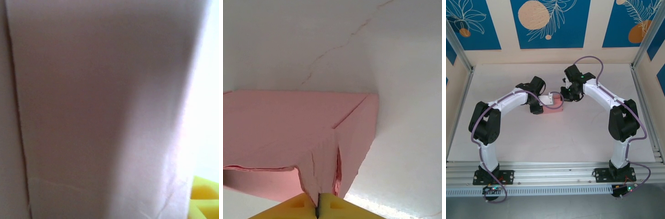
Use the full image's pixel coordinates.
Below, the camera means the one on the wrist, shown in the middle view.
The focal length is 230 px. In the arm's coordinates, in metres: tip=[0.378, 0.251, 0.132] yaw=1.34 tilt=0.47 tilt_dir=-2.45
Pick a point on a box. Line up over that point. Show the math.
Box: pixel (259, 129)
Where the gripper would land: (337, 180)
Offset right in the picture ≈ -0.038 m
Offset up in the picture ≈ 0.026 m
Picture right, in the arm's axes = (cos(yaw), sin(yaw)) = (cos(1.34), sin(1.34)) = (0.229, 0.973)
Picture up, in the arm's axes = (-sin(yaw), cos(yaw)) = (-0.973, 0.229)
Move = offset right × picture right + offset up × picture up = -0.038 × (0.229, 0.973) + 0.026 × (-0.973, 0.229) = (-0.034, -0.031) m
Target = tip + move = (0.378, 0.251) + (-0.034, -0.031) = (0.344, 0.220) m
Distance to move = √((-0.034)² + (-0.031)²) = 0.046 m
Lined up before moving (within 0.02 m)? 0.046 ≥ 0.02, so no
